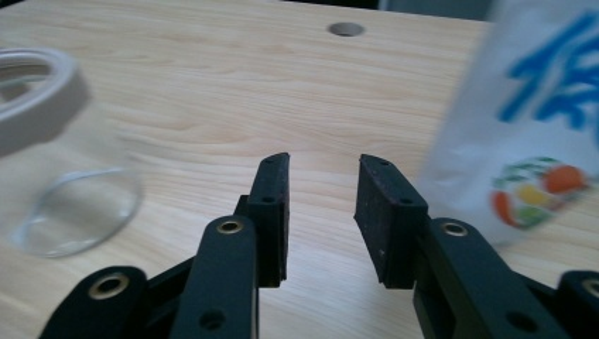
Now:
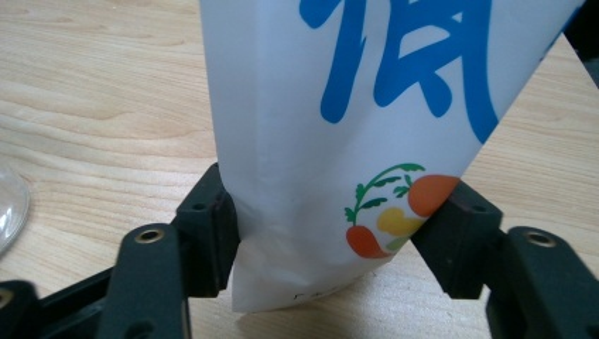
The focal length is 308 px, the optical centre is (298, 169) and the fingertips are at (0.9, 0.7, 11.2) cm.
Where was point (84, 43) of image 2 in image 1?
[158, 73]
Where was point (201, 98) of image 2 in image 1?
[250, 113]
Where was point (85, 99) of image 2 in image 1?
[165, 115]
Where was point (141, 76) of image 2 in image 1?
[204, 98]
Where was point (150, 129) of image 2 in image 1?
[215, 136]
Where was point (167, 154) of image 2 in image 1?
[230, 154]
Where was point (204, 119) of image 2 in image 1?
[254, 128]
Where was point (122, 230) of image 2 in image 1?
[204, 205]
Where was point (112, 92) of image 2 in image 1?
[184, 110]
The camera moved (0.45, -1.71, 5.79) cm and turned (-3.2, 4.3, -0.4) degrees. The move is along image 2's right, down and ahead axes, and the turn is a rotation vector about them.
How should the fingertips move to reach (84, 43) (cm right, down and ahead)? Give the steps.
Match in image 1: (158, 73)
Lens distortion: small
With the camera's turn undone = (158, 73) rotated by (3.2, -4.3, 0.4) degrees = (127, 48)
Shift in x = 127 - 84 = 43 px
Pixels from centre = 127 - 298 = -171 px
Depth = (focal length · move right - pixels from centre · move ahead) / shift = (308 · 0.45 - (-171) · 5.79) / 43 = (138.6 - (-990.09)) / 43 = 1128.69 / 43 = 26.2 cm
Right of the camera ≈ -18.5 cm
Down from the camera ≈ -10.9 cm
From the fingertips = (right, down, depth) - fingertips = (-18.5, -10.9, 26.2) - (0.9, 0.7, 11.2) = (-19.4, -11.6, 15.0) cm
Would the fingertips close on that exact spot? no
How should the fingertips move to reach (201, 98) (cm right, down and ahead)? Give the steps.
Match in image 1: (250, 113)
Lens distortion: small
With the camera's turn undone = (250, 113) rotated by (3.2, -4.3, 0.4) degrees = (226, 94)
Shift in x = 226 - 201 = 25 px
Pixels from centre = 226 - 298 = -72 px
Depth = (focal length · move right - pixels from centre · move ahead) / shift = (308 · 0.45 - (-72) · 5.79) / 25 = (138.6 - (-416.88)) / 25 = 555.48 / 25 = 22.2 cm
Right of the camera = (x - centre x) · depth / focal length = (201 - 298) · 22.2 / 308 = -7.0 cm
Down from the camera = (y - centre y) · depth / focal length = (98 - 169) · 22.2 / 308 = -5.1 cm
From the fingertips = (right, down, depth) - fingertips = (-7.0, -5.1, 22.2) - (0.9, 0.7, 11.2) = (-7.9, -5.8, 11.0) cm
Would the fingertips close on that exact spot? no
